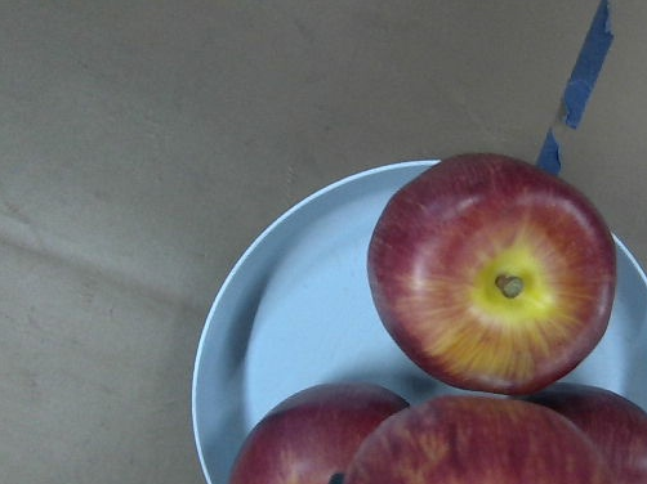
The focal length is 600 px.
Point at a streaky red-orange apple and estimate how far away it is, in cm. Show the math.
Position in the image: (492, 261)
Endpoints: (379, 218), (603, 331)
Apparent span = sqrt((603 - 379)**2 + (331 - 218)**2) = 251 px
Physical span ~ 7.5 cm
Distance = focal length * physical span / apparent span = 600 * 7.5 / 251 = 17.9 cm
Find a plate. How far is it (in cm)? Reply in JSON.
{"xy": [291, 325], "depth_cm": 23.5}
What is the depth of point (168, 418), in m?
0.24
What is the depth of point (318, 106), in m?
0.23
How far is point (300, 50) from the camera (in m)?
0.23
